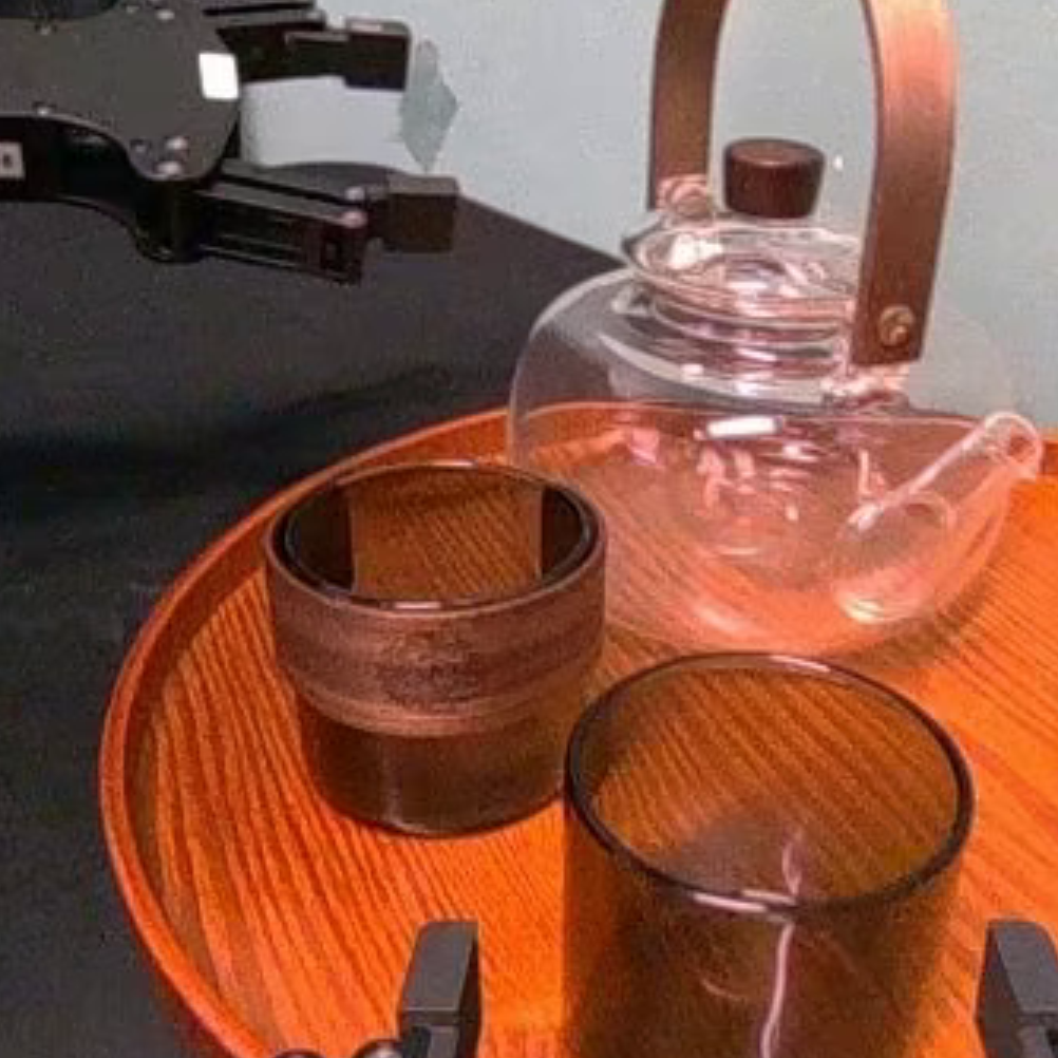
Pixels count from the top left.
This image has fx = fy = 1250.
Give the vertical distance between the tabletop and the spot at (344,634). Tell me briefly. The spot at (344,634) is 5.7 cm above the tabletop.
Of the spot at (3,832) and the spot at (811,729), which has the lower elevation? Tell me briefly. Of the spot at (3,832) and the spot at (811,729), the spot at (3,832) is lower.
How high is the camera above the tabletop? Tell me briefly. The camera is 19.3 cm above the tabletop.
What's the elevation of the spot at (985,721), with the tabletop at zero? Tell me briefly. Relative to the tabletop, the height of the spot at (985,721) is 0.0 cm.
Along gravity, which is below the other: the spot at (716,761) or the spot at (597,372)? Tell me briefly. The one that's lower is the spot at (716,761).
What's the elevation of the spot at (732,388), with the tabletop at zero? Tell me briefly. Relative to the tabletop, the height of the spot at (732,388) is 7.7 cm.
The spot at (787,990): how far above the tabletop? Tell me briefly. Relative to the tabletop, the height of the spot at (787,990) is 4.8 cm.
